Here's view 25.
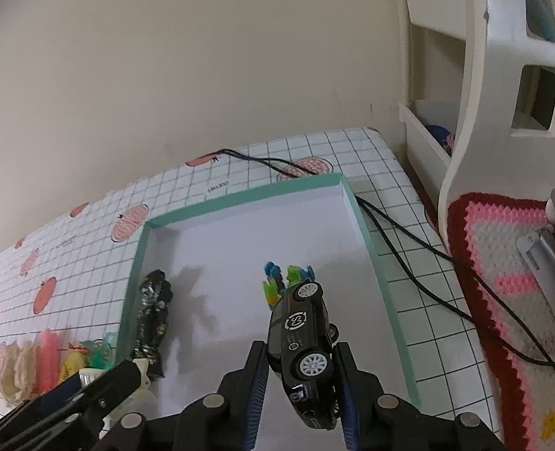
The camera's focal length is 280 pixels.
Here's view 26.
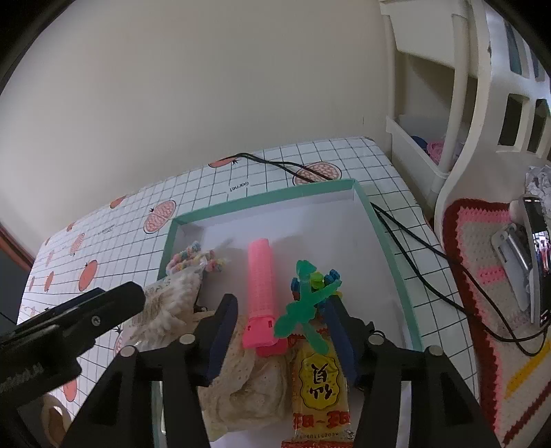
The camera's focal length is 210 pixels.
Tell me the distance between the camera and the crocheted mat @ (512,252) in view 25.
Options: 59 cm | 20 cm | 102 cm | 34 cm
20 cm
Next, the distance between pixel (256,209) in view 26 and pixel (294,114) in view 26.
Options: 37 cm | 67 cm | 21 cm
21 cm
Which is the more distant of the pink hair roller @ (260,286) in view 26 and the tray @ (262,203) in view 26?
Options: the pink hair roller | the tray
the tray
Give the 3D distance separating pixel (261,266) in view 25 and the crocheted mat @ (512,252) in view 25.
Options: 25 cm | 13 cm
25 cm
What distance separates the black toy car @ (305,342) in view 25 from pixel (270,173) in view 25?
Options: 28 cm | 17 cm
28 cm
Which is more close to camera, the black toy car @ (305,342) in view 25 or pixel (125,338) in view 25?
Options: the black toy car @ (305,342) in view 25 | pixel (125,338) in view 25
the black toy car @ (305,342) in view 25
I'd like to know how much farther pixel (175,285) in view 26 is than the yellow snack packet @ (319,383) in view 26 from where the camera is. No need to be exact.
3 cm.
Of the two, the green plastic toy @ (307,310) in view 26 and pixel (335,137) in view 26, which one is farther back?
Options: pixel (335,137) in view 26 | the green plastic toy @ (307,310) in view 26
pixel (335,137) in view 26
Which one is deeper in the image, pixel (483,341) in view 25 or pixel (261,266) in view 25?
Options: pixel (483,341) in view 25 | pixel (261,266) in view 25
pixel (261,266) in view 25
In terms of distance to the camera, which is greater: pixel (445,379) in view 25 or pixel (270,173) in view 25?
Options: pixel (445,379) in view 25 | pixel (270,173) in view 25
pixel (270,173) in view 25
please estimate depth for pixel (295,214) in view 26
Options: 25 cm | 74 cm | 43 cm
25 cm
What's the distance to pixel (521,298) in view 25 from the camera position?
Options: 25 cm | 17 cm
17 cm
